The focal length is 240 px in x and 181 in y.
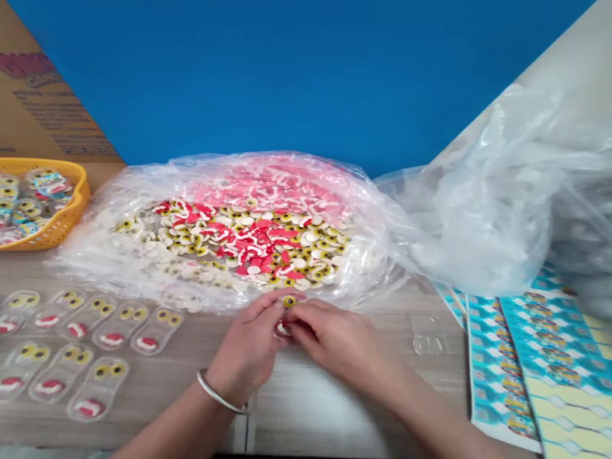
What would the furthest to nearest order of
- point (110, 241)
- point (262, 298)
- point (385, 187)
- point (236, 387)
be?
1. point (385, 187)
2. point (110, 241)
3. point (262, 298)
4. point (236, 387)

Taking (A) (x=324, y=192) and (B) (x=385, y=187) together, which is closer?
(A) (x=324, y=192)

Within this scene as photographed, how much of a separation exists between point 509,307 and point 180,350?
522mm

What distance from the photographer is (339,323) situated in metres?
0.25

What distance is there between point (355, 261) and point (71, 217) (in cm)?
47.8

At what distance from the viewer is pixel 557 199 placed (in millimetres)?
503

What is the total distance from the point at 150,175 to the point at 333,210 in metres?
0.32

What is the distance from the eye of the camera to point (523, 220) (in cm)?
48.0

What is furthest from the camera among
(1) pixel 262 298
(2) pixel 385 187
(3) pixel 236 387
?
(2) pixel 385 187

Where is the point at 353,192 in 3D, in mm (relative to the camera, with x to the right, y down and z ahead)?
(77, -85, 436)

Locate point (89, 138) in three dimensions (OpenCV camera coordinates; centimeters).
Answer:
(-44.6, -25.2, 42.6)

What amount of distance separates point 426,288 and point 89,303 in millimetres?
537

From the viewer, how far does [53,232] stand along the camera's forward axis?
1.031ft

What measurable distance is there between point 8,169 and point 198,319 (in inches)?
19.78

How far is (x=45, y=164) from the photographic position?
360mm

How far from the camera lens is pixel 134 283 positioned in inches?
12.60

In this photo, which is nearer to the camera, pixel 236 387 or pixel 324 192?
pixel 236 387

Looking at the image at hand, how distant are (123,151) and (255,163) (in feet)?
0.77

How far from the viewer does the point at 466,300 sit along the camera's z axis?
0.45 m

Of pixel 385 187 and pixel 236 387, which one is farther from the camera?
pixel 385 187

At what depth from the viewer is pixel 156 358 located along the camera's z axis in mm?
299

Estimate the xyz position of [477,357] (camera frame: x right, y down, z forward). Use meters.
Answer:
(0.235, 0.240, 0.393)

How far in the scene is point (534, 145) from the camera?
540 millimetres
